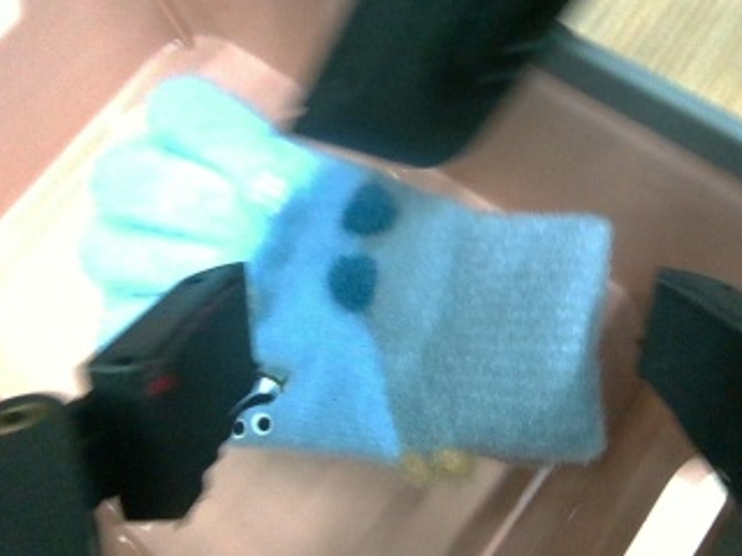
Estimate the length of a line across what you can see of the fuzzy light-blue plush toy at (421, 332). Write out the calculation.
Actual size: about 12.7 cm
Edge pixels: (95, 218), (599, 394)
Size in pixels = sqrt((599 - 95)^2 + (394 - 218)^2) = 534 px
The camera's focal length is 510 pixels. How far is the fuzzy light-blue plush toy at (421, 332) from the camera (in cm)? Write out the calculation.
Distance from the camera = focal length * actual size / size in pixels = 510 * 12.7 / 534 = 12.1 cm
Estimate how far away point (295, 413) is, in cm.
12.1
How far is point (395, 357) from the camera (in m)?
0.120
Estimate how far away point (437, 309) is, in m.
0.120
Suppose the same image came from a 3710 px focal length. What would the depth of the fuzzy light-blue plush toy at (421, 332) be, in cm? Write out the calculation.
Distance from the camera = focal length * actual size / size in pixels = 3710 * 12.7 / 534 = 88.2 cm
